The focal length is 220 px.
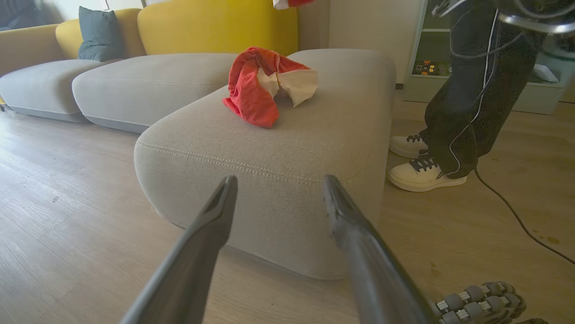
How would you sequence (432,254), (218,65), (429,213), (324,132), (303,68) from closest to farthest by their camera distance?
(324,132)
(303,68)
(432,254)
(429,213)
(218,65)

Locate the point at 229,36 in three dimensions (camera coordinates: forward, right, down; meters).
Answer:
(1.169, -0.302, -0.634)

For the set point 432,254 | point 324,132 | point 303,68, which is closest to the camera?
point 324,132

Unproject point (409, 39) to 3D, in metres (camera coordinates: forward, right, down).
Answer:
(1.361, 0.776, -0.728)

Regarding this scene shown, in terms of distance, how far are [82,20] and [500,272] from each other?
2459 mm

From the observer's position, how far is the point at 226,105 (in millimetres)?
524

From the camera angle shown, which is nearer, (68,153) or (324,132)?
(324,132)

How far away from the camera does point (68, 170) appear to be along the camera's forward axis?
963 mm

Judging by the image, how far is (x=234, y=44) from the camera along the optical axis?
1.181 meters

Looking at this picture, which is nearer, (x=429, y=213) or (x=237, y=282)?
(x=237, y=282)

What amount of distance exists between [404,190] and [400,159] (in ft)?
0.642

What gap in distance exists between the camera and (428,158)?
77.9 centimetres

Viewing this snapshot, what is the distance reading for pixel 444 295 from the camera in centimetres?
48.7

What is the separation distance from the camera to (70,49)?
5.538 ft

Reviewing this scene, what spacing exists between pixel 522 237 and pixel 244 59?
2.933 feet

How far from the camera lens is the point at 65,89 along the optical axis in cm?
118.6

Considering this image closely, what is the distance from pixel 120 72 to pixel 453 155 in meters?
1.450

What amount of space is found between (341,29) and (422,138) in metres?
0.984

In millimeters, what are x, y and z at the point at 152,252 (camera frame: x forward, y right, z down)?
(616, -381, 278)

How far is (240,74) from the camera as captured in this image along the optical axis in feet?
1.413

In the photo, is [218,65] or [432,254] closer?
[432,254]

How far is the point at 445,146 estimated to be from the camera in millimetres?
712

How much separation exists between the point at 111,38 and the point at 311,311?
1839mm
